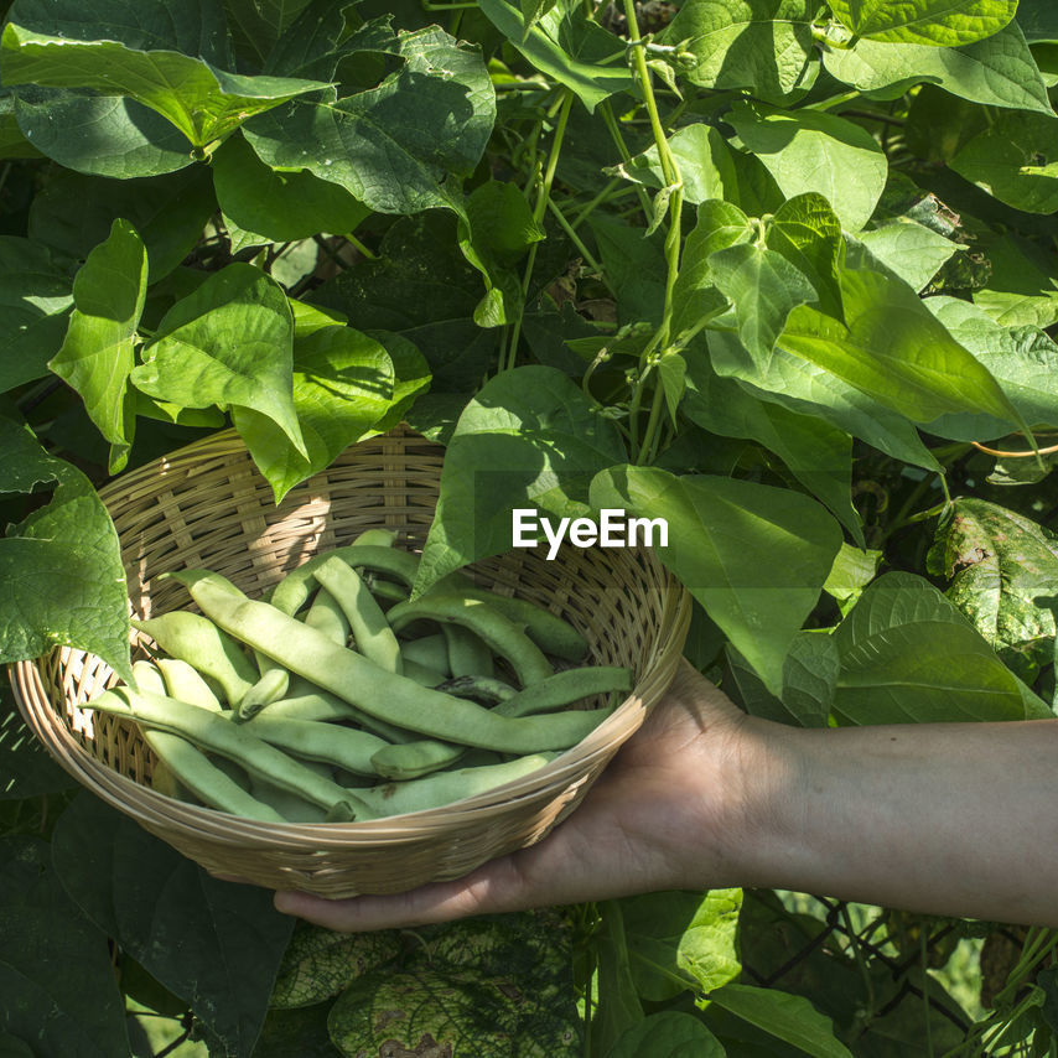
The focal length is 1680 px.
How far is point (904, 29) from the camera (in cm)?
59.6
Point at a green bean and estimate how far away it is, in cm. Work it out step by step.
Location: (379, 680)
Edge pixels: (180, 576), (566, 747)
Apparent span = sqrt((566 - 180)^2 + (747 - 576)^2) = 422 px
Real span: about 16.2 cm
Depth = focal length * real span / apparent span = 1680 * 16.2 / 422 = 64.5 cm
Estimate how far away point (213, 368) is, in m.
0.595
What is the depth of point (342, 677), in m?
0.646
